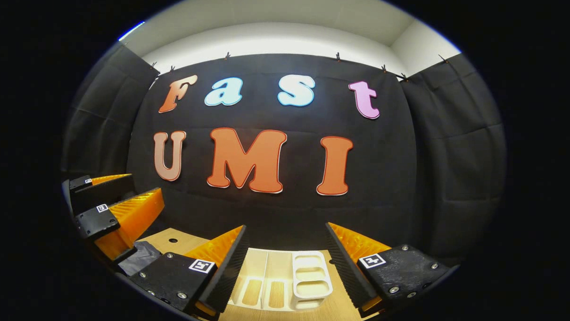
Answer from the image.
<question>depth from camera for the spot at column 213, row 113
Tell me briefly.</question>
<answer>672mm, roughly.</answer>
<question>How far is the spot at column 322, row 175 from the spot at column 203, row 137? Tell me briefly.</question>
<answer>Estimated: 606mm.</answer>
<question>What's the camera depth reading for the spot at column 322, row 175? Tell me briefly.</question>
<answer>About 660mm.</answer>
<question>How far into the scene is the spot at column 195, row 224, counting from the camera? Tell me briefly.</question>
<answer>672mm, roughly.</answer>
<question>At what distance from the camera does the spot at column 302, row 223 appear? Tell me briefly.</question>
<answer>Estimated at 667mm.</answer>
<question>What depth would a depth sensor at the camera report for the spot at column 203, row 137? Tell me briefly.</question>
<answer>Approximately 660mm.</answer>
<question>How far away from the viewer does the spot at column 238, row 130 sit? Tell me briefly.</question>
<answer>Approximately 661mm.</answer>
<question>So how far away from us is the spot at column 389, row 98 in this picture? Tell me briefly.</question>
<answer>Roughly 707mm from the viewpoint.</answer>
